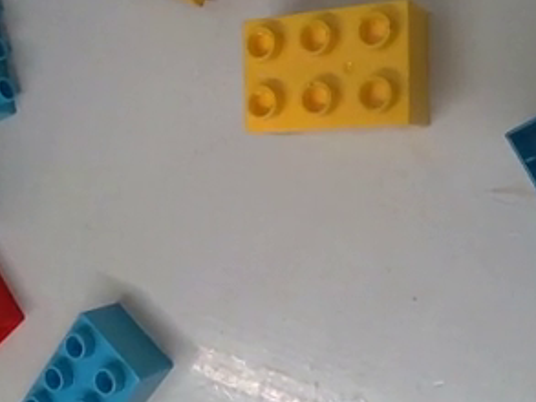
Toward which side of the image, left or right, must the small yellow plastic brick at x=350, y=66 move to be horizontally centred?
left
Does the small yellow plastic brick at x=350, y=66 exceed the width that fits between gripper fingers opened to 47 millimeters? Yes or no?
No
